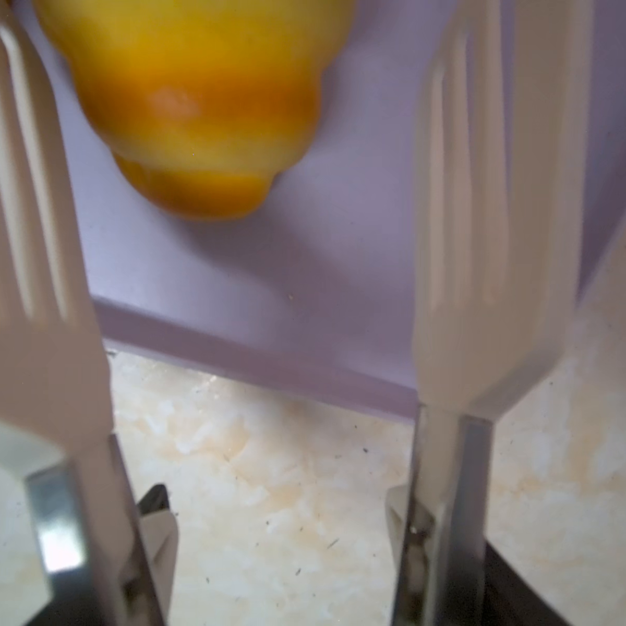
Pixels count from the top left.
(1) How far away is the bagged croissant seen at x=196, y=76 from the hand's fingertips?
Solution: 9.7 centimetres
